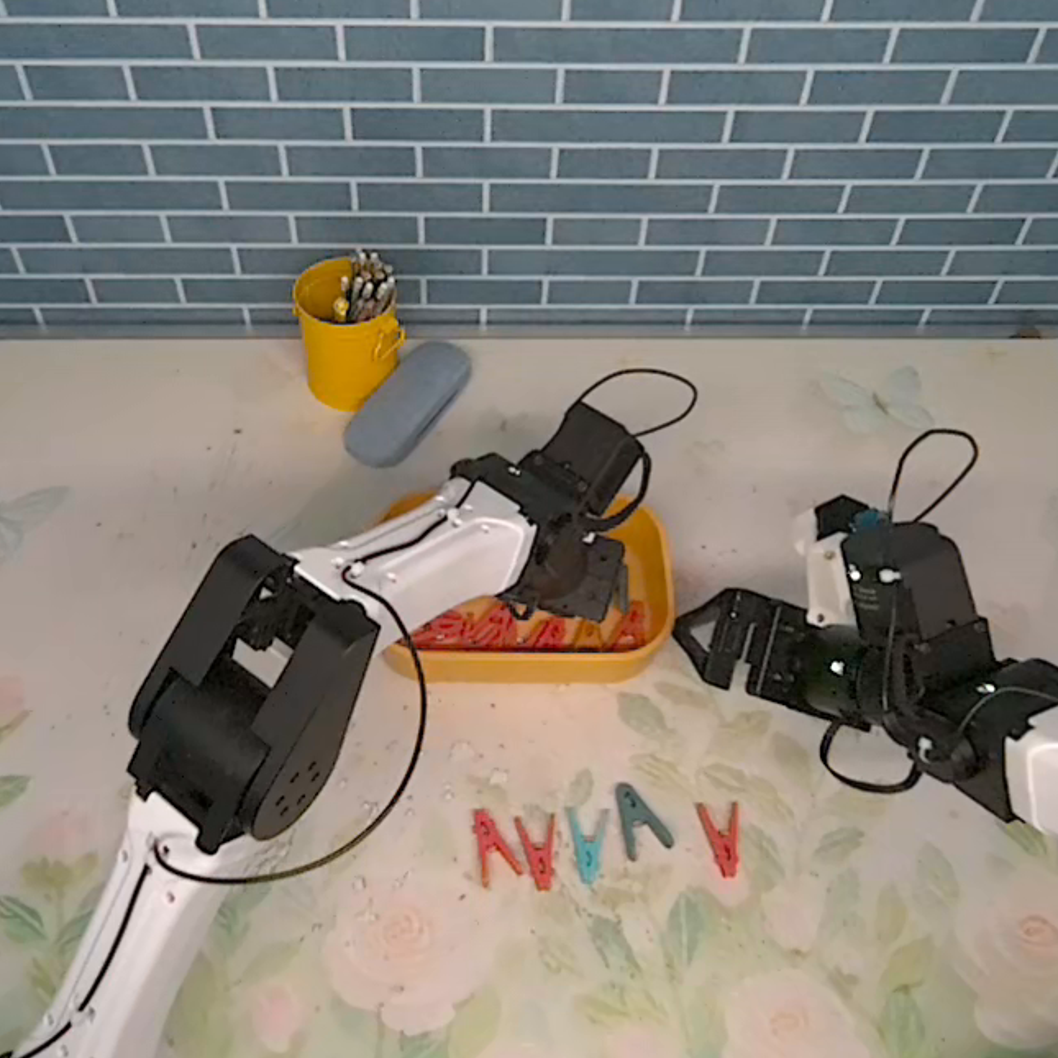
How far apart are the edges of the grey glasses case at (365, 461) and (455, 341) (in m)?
0.158
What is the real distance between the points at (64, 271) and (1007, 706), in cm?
95.4
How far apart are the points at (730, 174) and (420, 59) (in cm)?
30.6
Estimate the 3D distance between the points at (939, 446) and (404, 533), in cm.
30.5
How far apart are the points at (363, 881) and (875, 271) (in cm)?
77.0
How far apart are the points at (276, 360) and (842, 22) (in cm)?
60.7
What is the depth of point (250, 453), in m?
1.137
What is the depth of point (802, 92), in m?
1.052
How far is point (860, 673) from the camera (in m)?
0.738
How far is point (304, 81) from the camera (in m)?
1.046
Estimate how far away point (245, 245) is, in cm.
118.7
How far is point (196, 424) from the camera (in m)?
1.170
